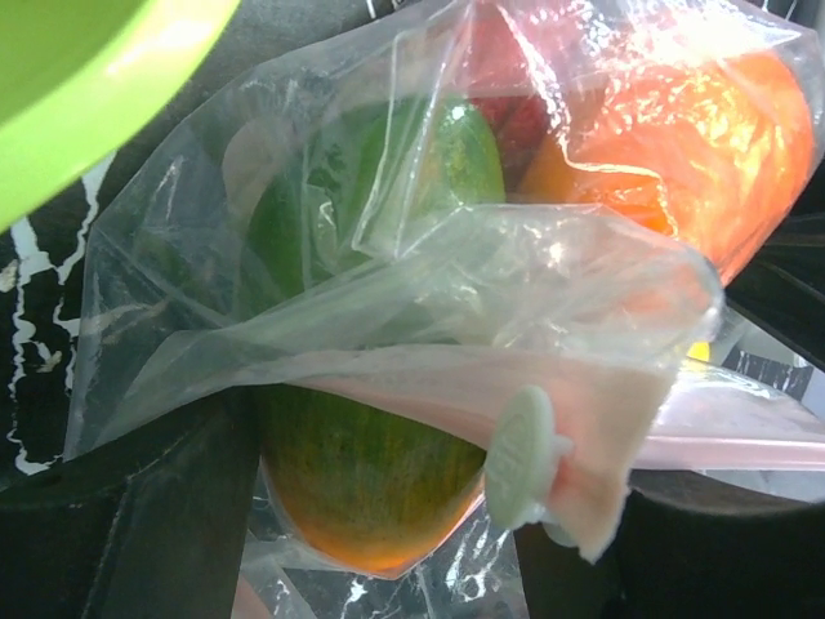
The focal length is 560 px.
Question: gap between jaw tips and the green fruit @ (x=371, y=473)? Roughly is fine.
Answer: around 0.04 m

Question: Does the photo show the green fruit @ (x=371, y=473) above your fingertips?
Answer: no

